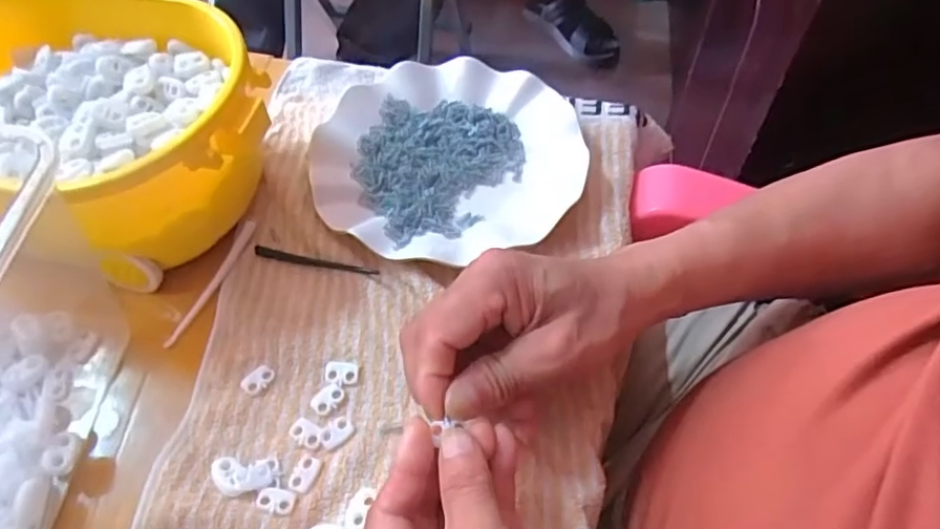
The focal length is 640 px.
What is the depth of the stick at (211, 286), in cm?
40.2
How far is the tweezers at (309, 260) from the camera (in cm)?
40.7
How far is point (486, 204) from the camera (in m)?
0.441
